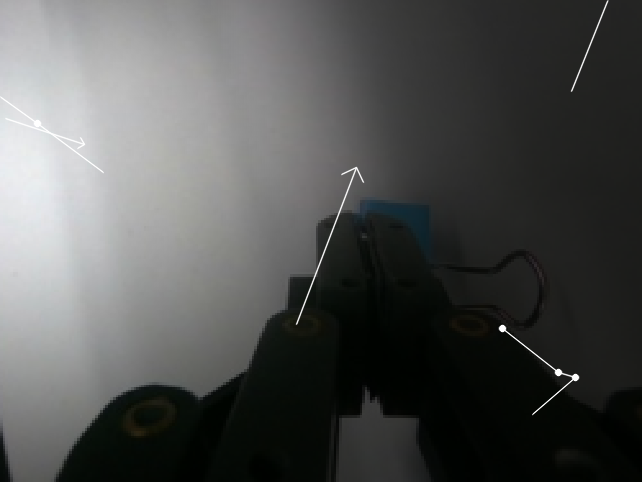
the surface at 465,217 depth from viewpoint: 14.0 cm.
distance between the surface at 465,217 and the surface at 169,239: 9.8 cm.
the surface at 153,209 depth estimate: 16.2 cm.
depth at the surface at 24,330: 16.9 cm.
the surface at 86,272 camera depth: 16.5 cm.
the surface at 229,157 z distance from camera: 15.8 cm.
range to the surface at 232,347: 15.2 cm.
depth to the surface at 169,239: 16.0 cm.
